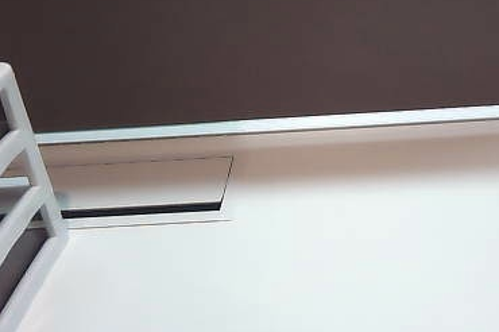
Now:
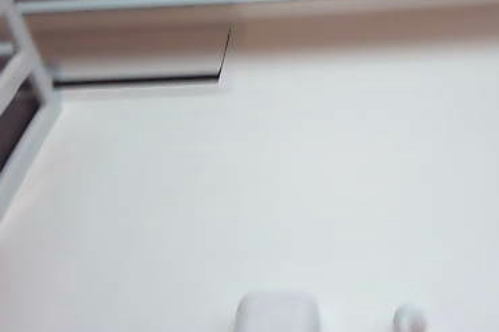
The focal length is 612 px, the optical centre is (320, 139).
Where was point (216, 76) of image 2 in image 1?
[218, 206]
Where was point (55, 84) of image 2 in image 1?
[64, 215]
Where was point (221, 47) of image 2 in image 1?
[223, 177]
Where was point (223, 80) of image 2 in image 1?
[224, 210]
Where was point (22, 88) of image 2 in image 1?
[34, 219]
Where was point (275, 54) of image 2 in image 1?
[276, 183]
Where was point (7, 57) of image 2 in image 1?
[24, 189]
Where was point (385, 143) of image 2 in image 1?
[385, 270]
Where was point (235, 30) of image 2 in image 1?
[236, 159]
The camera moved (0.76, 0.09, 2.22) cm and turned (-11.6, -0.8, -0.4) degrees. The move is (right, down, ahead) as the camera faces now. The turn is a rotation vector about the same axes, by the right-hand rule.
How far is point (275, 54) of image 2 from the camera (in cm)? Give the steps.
Same point in image 1: (276, 183)
Lens distortion: small
Without the rotation = (276, 183) rotated by (11.6, 0.8, 0.4) degrees = (284, 58)
Shift in x = 284 − 275 = 9 px, too small to triangulate
Estimated depth ≈ 54.8 cm
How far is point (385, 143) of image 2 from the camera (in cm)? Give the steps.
Same point in image 1: (385, 270)
Lens distortion: small
Without the rotation = (385, 270) rotated by (11.6, 0.8, 0.4) degrees = (392, 145)
Shift in x = 392 − 385 = 7 px, too small to triangulate
Estimated depth ≈ 44.6 cm
